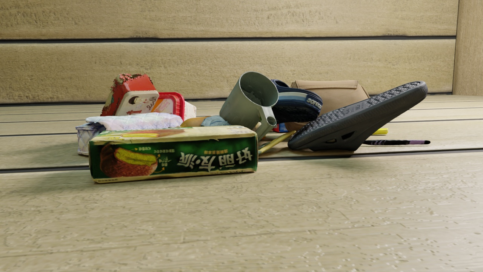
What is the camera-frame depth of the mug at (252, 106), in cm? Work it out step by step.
Edges: (262, 74), (232, 125)
Real size across the view ~ 11.5 cm
Size in the image = sqrt((262 - 232)**2 + (125 - 74)**2) = 59 px
Focal length ~ 350 px
Depth = focal length * real size / size in the image = 350 * 11.5 / 59 = 68.2 cm
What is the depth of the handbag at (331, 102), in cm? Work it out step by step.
Edges: (285, 126), (365, 90)
Real size across the view ~ 21.2 cm
Size in the image = sqrt((365 - 285)**2 + (126 - 90)**2) = 88 px
Depth = focal length * real size / size in the image = 350 * 21.2 / 88 = 84.3 cm
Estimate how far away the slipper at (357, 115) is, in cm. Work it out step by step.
Edges: (287, 146), (426, 95)
Real size across the view ~ 27.3 cm
Size in the image = sqrt((426 - 287)**2 + (146 - 95)**2) = 148 px
Depth = focal length * real size / size in the image = 350 * 27.3 / 148 = 64.6 cm
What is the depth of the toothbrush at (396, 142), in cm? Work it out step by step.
Edges: (363, 142), (430, 142)
Real size across the view ~ 13.7 cm
Size in the image = 430 - 363 = 67 px
Depth = focal length * real size / size in the image = 350 * 13.7 / 67 = 71.6 cm
